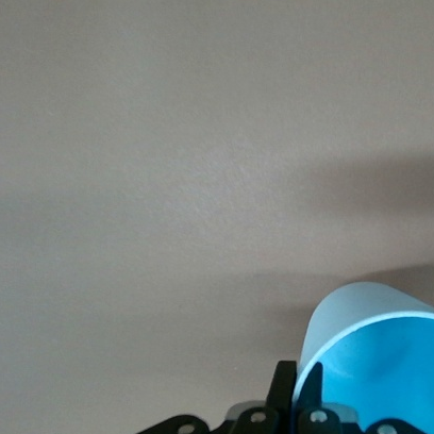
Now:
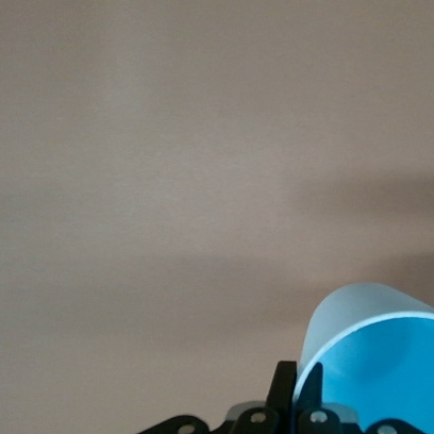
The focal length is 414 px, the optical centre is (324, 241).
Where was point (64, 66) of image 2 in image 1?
[48, 41]
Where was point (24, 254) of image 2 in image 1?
[15, 294]
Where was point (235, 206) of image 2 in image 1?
[286, 219]
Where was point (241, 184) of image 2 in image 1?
[293, 187]
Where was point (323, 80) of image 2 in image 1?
[404, 33]
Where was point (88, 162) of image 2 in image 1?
[88, 169]
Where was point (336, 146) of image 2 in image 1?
[425, 126]
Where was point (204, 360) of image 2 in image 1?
hidden
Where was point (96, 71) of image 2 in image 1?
[90, 45]
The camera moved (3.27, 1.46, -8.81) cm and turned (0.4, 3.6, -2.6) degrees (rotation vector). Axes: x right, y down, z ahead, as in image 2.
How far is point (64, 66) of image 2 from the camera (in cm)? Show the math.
Match in image 1: (48, 41)
Lens distortion: small
With the camera's turn undone = (48, 41) rotated by (-0.4, -3.6, 2.6) degrees = (20, 22)
Shift in x = 20 − 64 = -44 px
Pixels from centre = 20 − 324 = -304 px
Depth = (focal length × move right − pixels from centre × move ahead) / shift = (414 × 3.27 − (-304) × (-8.81)) / (-44) = (1353.78 − 2678.24) / (-44) = -1324.46 / (-44) = 30.1 cm
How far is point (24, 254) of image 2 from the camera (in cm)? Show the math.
Match in image 1: (15, 294)
Lens distortion: small
With the camera's turn undone = (15, 294) rotated by (-0.4, -3.6, 2.6) degrees = (-30, 284)
Shift in x = -30 − 24 = -54 px
Pixels from centre = -30 − 324 = -354 px
Depth = (focal length × move right − pixels from centre × move ahead) / shift = (414 × 3.27 − (-354) × (-8.81)) / (-54) = (1353.78 − 3118.74) / (-54) = -1764.96 / (-54) = 32.7 cm
